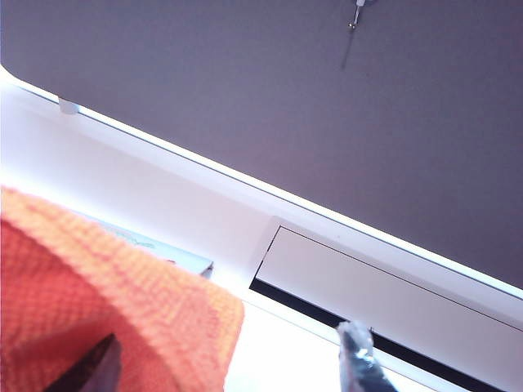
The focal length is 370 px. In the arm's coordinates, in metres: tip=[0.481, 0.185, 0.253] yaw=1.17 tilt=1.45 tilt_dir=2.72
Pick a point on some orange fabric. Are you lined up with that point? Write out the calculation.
Orange fabric: pixel (98, 311)
Where the gripper would land if lowered vertically: below the picture
Gap right in the picture ≈ -0.034 m
Gap up in the picture ≈ 0.000 m
Picture right, in the arm's axes = (cos(yaw), sin(yaw)) = (cos(1.17), sin(1.17)) = (0.390, 0.921)
Picture up, in the arm's axes = (-sin(yaw), cos(yaw)) = (-0.921, 0.390)
Move = gap right × picture right + gap up × picture up = -0.034 × (0.390, 0.921) + 0.000 × (-0.921, 0.390) = (-0.013, -0.031) m
Target = tip + move = (0.481, 0.185) + (-0.013, -0.031) = (0.468, 0.154) m
Length of the move = √((-0.013)² + (-0.031)²) = 0.034 m
Lined up (within 0.02 m)? 0.034 ≥ 0.02, so no
